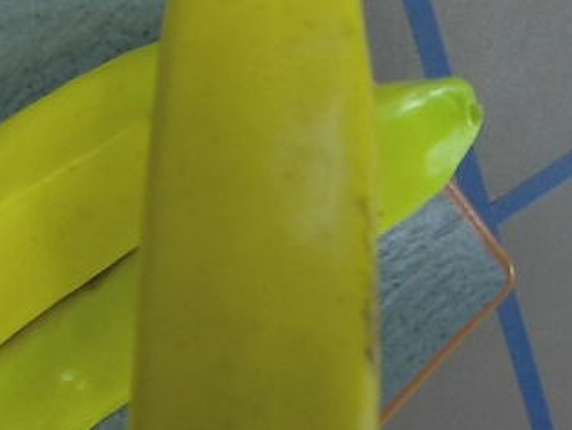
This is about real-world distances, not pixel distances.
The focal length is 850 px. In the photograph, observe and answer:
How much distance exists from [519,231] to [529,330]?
0.046 meters

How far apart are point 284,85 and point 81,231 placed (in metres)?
0.062

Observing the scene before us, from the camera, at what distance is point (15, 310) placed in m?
0.178

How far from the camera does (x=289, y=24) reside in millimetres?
147

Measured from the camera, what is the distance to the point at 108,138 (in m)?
0.175

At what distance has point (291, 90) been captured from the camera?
0.142 meters

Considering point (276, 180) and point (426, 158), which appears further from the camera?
point (426, 158)

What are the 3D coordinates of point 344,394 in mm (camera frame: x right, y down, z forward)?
(8, 27, 133)

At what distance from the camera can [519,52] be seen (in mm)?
317

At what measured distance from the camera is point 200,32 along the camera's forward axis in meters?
0.149

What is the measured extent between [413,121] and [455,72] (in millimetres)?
119

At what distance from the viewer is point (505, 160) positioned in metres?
0.331

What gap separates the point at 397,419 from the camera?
350 millimetres

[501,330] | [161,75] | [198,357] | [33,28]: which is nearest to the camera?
[198,357]

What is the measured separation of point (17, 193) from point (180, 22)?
0.050 metres

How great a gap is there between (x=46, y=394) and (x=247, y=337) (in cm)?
7.8

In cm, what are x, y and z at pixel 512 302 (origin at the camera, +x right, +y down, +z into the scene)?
(8.9, 3.4, 35.8)

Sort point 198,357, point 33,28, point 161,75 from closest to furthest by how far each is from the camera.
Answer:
point 198,357
point 161,75
point 33,28

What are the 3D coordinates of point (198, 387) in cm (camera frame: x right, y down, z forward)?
(-1.3, 2.6, 12.9)

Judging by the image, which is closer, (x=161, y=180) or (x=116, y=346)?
(x=161, y=180)

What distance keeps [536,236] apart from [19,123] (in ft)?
0.774

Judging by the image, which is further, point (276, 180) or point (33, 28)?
point (33, 28)

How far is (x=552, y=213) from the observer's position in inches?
13.87
